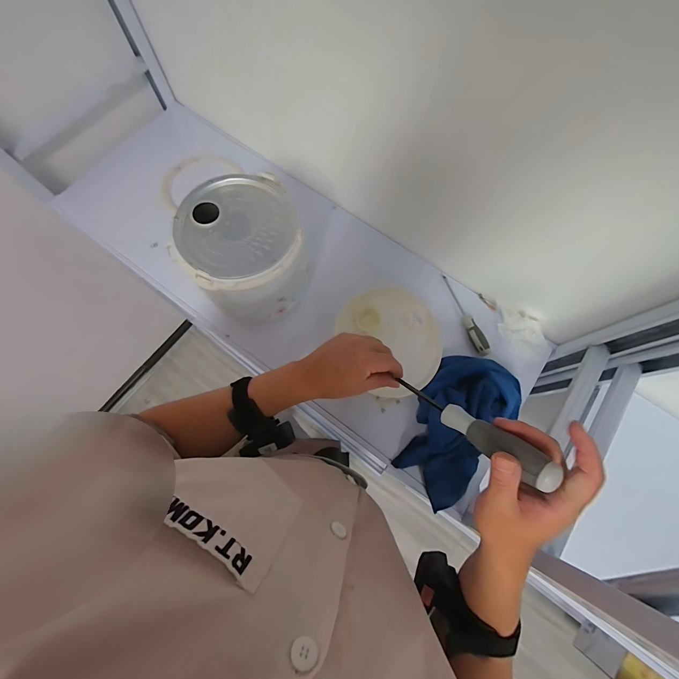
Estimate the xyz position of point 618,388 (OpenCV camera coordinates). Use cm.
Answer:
(47.3, 8.3, 53.2)

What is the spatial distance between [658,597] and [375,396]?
41.3 centimetres

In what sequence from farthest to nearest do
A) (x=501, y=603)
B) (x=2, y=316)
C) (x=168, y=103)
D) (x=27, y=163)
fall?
1. (x=2, y=316)
2. (x=168, y=103)
3. (x=27, y=163)
4. (x=501, y=603)

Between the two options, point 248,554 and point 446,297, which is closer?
point 248,554

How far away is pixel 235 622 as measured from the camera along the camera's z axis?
6.98 inches

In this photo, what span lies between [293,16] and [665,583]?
1.047 meters

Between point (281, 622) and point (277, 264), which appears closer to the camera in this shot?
point (281, 622)

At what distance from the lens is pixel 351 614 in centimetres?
21.7

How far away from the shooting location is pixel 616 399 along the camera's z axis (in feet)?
1.733

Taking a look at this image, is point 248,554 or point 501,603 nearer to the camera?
point 248,554

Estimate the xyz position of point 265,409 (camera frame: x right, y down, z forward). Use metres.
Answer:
(-0.094, 0.089, 0.398)

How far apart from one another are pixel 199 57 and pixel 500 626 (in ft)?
3.754

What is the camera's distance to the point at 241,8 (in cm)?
67.1

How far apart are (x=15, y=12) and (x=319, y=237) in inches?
24.85

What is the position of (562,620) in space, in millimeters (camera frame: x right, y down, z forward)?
(982, 1236, 1378)

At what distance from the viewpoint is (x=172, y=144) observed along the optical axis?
85.4cm

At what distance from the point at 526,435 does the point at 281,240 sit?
1.337 feet

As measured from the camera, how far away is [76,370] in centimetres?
132.5

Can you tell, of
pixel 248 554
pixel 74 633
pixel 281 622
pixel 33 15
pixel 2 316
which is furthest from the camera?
pixel 2 316

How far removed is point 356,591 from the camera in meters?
0.241

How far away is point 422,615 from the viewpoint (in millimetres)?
262

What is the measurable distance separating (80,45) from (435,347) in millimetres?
942

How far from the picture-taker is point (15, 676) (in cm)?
13.3
